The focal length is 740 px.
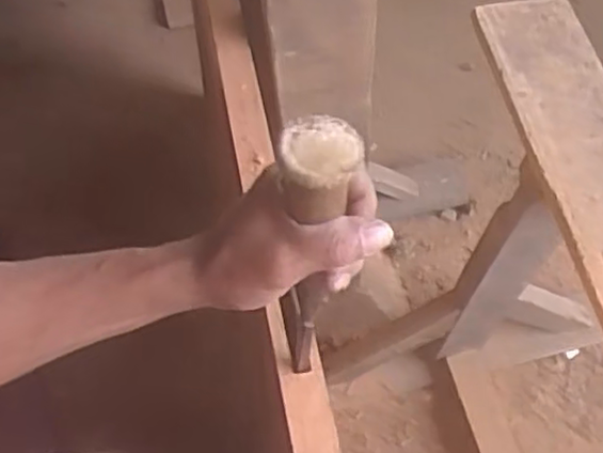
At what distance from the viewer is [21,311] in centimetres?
45.3

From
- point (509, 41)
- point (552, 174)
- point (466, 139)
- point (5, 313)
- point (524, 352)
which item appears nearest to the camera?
point (5, 313)

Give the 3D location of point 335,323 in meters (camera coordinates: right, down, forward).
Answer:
(0.064, 0.180, 1.383)

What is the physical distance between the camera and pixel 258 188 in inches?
17.67

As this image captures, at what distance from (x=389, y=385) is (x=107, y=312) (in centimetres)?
102.9

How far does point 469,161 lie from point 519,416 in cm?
62.7

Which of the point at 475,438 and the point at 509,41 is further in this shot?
the point at 475,438

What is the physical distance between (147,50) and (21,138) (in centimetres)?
49.4

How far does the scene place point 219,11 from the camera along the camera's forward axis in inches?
34.04

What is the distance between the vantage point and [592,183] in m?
0.854

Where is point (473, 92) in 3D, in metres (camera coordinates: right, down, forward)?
(0.446, -0.348, 1.930)

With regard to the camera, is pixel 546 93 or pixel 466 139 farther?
pixel 466 139

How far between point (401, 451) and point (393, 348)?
9.07 inches

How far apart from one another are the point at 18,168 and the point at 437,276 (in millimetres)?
1335

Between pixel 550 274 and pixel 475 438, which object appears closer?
pixel 475 438

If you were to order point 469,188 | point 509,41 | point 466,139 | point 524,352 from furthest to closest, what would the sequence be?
point 466,139
point 469,188
point 524,352
point 509,41

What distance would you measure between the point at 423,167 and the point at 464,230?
0.188 metres

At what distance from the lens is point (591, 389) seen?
144.2cm

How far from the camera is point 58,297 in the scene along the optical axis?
451 millimetres

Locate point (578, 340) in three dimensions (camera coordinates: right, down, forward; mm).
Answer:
(564, 231, 1500)

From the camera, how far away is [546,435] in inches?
55.99

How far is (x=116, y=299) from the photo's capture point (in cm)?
45.5

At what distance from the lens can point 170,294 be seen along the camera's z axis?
460 mm
